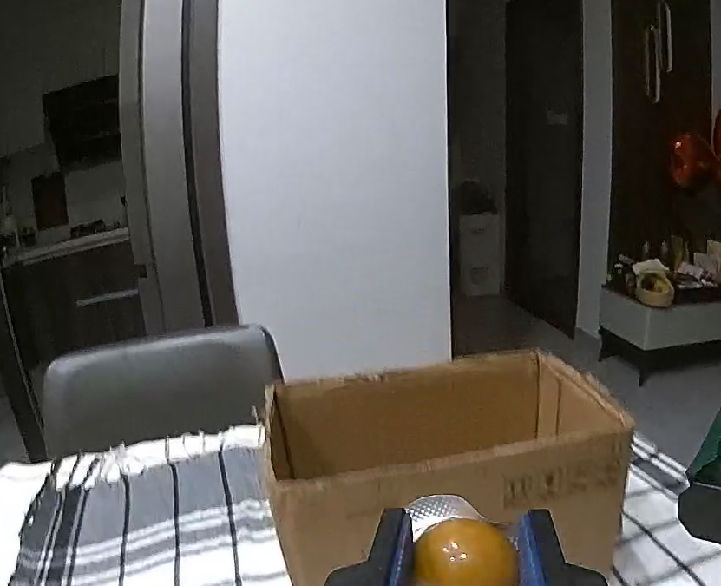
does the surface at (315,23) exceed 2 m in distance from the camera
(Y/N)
N
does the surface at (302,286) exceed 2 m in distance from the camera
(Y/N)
N
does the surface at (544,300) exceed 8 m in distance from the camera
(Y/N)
N
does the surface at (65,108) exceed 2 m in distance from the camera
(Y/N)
Y
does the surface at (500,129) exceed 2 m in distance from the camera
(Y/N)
Y
